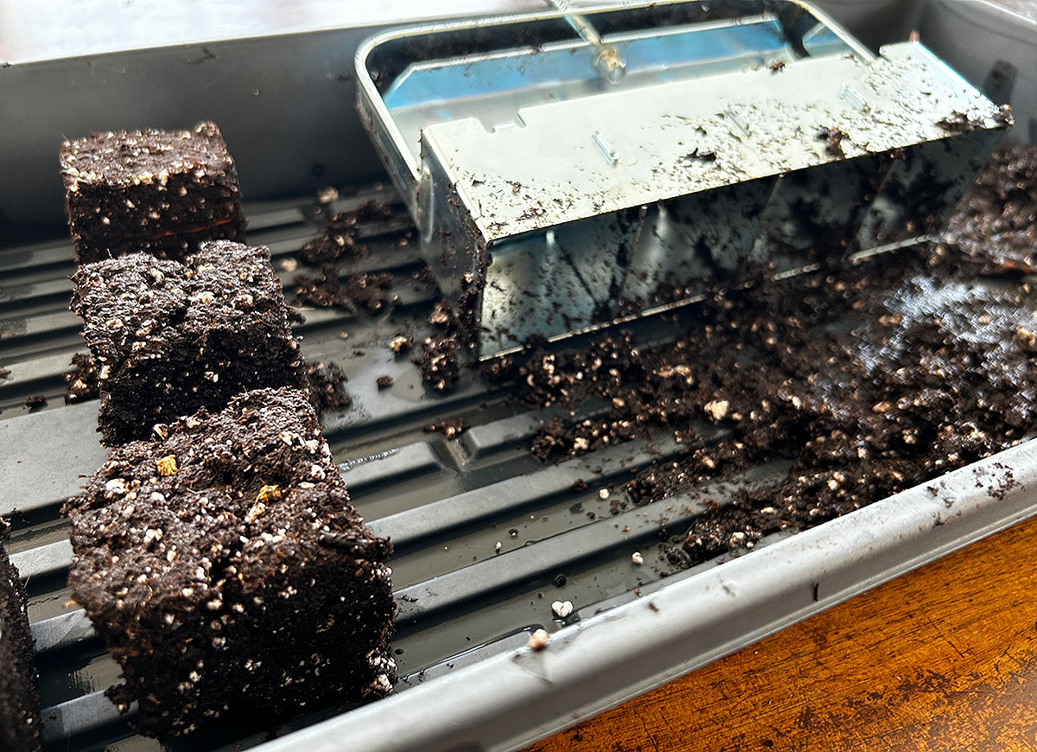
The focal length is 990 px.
* **width of the cube of soil at (x=232, y=570):** 5.4 cm
* **depth at the cube of soil at (x=232, y=570):** 18.2 cm
